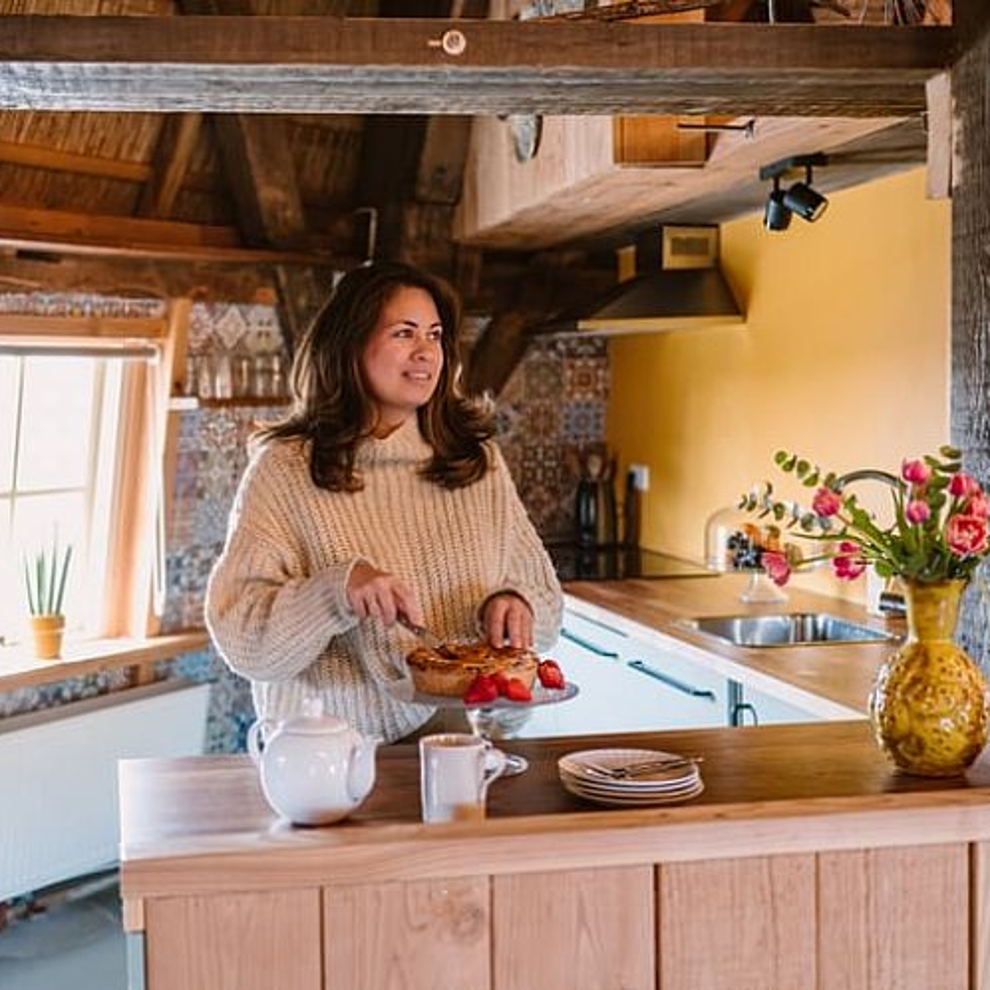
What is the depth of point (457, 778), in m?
1.716
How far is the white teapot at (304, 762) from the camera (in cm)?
168.8
